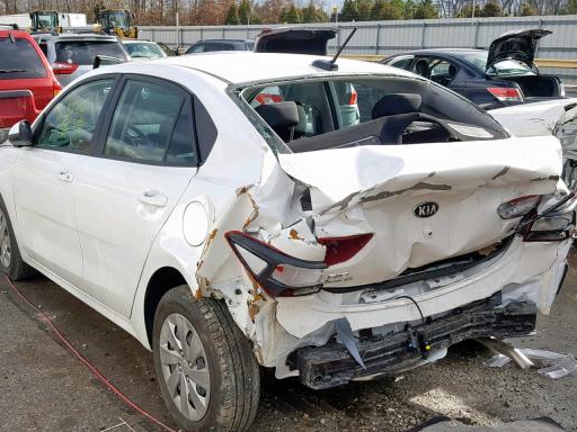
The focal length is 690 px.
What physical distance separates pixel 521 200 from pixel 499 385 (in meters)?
1.17

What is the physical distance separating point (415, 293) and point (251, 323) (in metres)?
0.83

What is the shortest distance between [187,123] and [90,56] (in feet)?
35.9

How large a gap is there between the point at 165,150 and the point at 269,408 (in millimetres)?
1437

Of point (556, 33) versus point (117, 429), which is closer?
point (117, 429)

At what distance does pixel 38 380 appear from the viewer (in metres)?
3.89

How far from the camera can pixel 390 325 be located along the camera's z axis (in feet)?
10.1

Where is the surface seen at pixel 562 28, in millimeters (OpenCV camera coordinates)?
(10363, -7082, 26253)

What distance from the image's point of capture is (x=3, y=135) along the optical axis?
8.43 m

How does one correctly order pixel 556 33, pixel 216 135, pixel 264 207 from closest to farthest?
pixel 264 207
pixel 216 135
pixel 556 33

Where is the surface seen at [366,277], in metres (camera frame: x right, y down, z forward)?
(0.33, 0.26, 2.93)

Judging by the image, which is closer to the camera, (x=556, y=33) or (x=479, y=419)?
(x=479, y=419)

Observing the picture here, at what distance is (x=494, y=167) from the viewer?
9.52 ft

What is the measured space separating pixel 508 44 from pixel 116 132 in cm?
773

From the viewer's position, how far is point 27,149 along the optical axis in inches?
192

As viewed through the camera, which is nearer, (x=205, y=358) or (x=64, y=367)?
(x=205, y=358)

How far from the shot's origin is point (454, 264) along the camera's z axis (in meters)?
3.38

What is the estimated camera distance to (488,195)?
10.3ft

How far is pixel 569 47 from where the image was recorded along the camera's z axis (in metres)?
26.2

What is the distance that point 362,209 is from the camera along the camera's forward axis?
272 cm

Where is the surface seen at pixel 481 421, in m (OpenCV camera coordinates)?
(0.97, 1.03, 3.44)

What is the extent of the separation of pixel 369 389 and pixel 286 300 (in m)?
1.28

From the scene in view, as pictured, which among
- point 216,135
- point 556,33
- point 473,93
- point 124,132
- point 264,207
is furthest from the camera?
point 556,33
